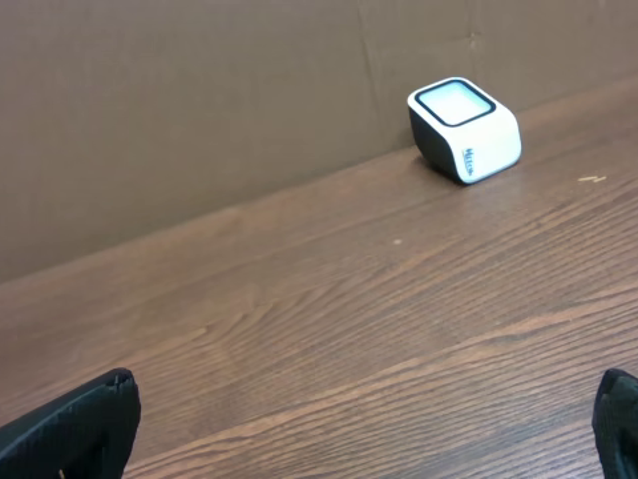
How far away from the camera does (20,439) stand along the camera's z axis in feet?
0.217

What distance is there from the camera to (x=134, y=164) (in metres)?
0.618

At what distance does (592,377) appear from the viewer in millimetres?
249

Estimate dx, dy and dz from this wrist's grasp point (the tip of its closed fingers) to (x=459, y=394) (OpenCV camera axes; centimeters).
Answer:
(8.3, 6.6, 17.6)

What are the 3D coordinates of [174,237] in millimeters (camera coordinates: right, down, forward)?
(-193, -3, 605)

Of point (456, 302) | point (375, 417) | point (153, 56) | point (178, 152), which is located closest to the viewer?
point (375, 417)

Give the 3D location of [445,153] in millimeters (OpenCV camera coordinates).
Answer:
(145, -98, 481)

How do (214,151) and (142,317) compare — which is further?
(214,151)

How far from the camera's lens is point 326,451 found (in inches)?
10.58

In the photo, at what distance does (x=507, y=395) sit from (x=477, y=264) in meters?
0.135

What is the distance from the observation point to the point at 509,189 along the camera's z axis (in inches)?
17.81

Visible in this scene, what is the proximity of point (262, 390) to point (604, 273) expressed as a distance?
0.277 metres

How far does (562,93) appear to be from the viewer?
2.018 ft

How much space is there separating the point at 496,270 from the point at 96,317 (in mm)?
419

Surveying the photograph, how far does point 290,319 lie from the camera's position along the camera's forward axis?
15.16 inches

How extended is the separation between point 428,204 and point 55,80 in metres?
0.481

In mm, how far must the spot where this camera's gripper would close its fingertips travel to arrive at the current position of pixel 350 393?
218

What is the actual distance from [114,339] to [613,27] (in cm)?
75.3

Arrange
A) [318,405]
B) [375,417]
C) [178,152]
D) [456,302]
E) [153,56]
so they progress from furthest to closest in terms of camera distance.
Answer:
[178,152], [153,56], [456,302], [318,405], [375,417]

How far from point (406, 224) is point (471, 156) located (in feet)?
0.358

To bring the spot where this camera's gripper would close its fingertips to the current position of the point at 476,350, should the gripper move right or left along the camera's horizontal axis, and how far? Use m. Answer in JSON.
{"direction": "right", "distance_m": 0.103}

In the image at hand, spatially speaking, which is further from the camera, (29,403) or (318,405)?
(29,403)

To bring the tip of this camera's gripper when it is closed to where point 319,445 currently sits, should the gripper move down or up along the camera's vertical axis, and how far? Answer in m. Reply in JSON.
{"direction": "down", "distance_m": 0.097}

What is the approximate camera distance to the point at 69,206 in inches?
25.30

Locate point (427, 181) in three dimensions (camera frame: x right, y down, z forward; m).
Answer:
(0.134, -0.071, 0.522)

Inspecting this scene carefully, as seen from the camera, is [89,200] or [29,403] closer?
[29,403]

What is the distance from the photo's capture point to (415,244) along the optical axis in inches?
16.58
